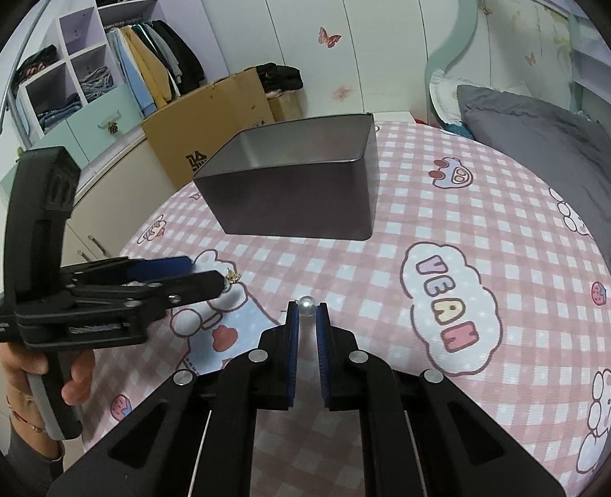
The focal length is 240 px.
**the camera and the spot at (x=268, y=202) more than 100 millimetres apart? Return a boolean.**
true

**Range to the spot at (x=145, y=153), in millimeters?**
813 millimetres

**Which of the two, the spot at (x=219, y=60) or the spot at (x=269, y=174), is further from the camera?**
the spot at (x=219, y=60)

